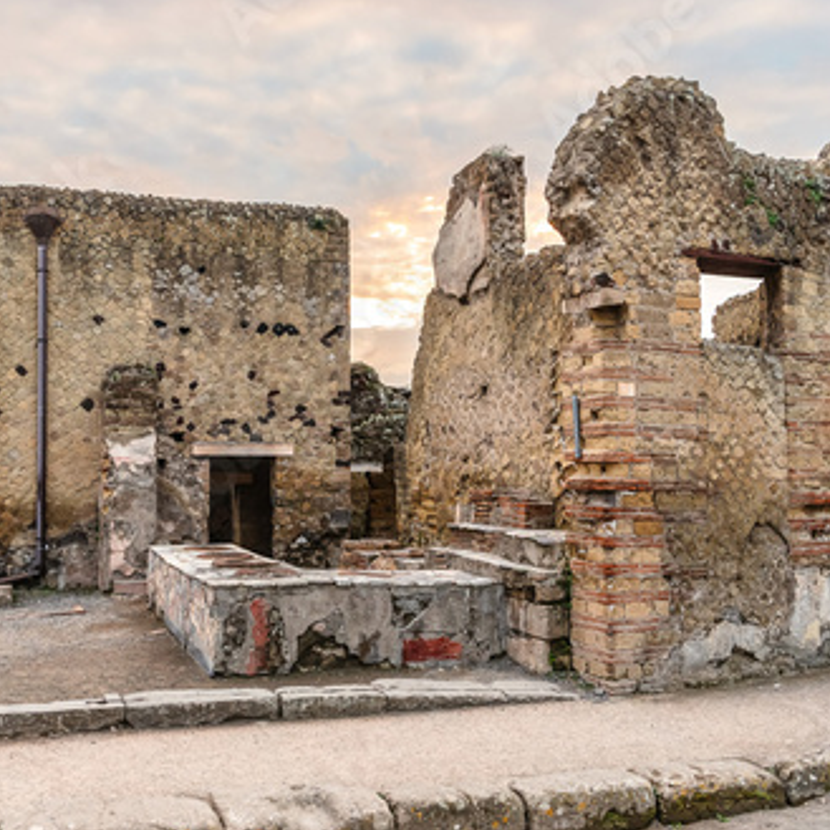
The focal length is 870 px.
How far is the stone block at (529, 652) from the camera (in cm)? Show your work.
Opposite edges: (506, 651), (550, 651)
Real size ≈ 30.1 cm
Size in the image = 550 - 506 = 44 px
Depth = focal length * real size / size in the image = 870 * 30.1 / 44 = 595.2 cm
